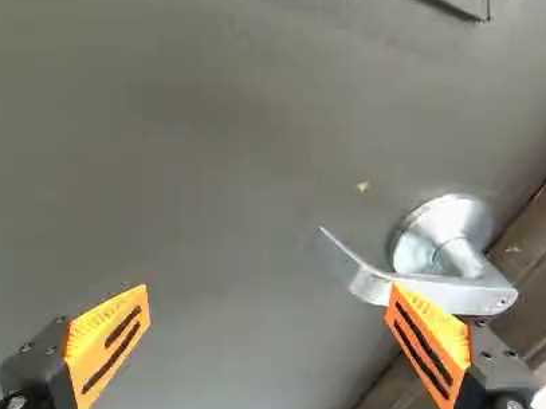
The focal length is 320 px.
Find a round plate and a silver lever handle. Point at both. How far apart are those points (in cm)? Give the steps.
Round plate: at (451, 216), depth ≈ 24.8 cm
Silver lever handle: at (439, 260), depth ≈ 25.2 cm
Offset across the image ≈ 3.6 cm
Depth offset = 25.2 - 24.8 = 0.4 cm
Straight-line distance = sqrt(offset across the image^2 + depth offset^2) = sqrt(3.6^2 + 0.4^2) = 3.6 cm
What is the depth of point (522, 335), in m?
0.261
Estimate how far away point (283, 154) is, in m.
0.202
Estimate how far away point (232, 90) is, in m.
0.175
